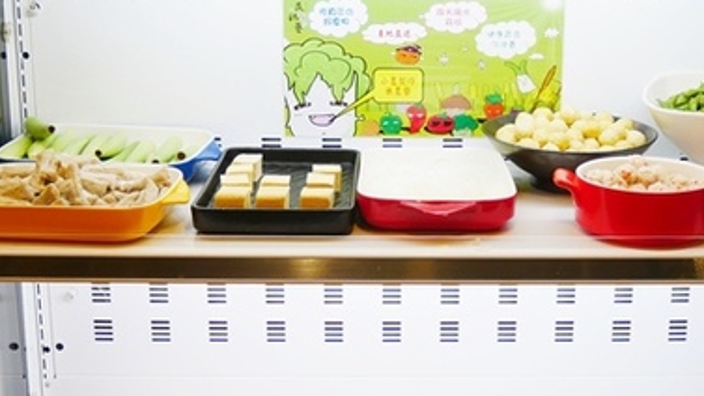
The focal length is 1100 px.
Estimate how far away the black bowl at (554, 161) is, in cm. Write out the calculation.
Edge pixels: (484, 133), (658, 134)
Actual span ≈ 24.4 cm
Span in pixels = √((658 - 484)² + (134 - 133)²) = 174 px
Depth = focal length · actual span / span in pixels = 1100 · 24.4 / 174 = 154.3 cm
